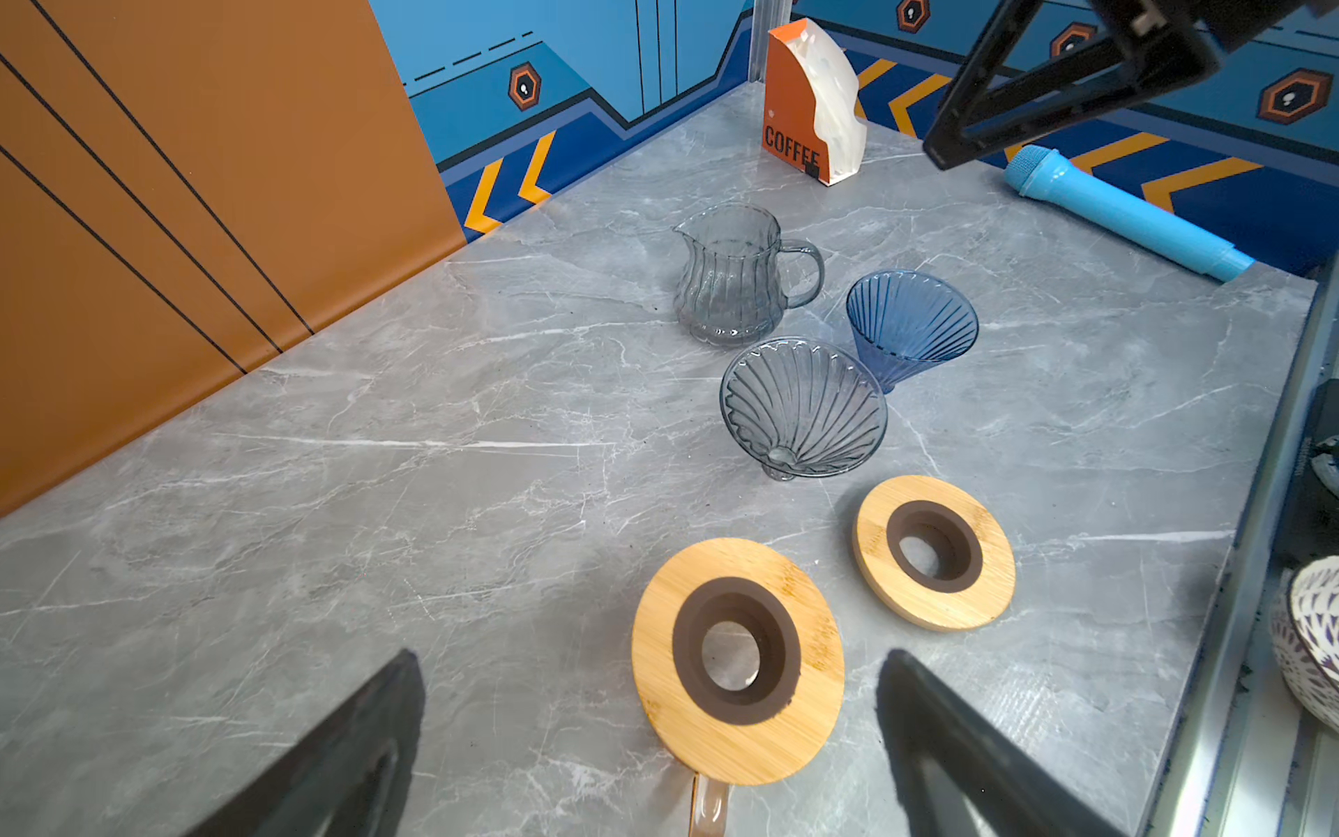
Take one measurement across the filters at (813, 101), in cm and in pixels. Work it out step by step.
Physical span ≈ 11.4 cm
Endpoints: (764, 100), (858, 103)
Apparent span = √((858 − 764)² + (103 − 100)²) = 94 px
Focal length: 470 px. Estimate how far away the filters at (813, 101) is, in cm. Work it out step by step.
Distance = focal length × physical span ÷ apparent span = 470 × 11.4 ÷ 94 = 57.0 cm
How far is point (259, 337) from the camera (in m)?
0.494
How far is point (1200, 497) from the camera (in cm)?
35.4
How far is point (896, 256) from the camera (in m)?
0.521
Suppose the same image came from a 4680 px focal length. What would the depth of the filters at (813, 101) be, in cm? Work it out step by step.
Distance = focal length × physical span ÷ apparent span = 4680 × 11.4 ÷ 94 = 567.6 cm
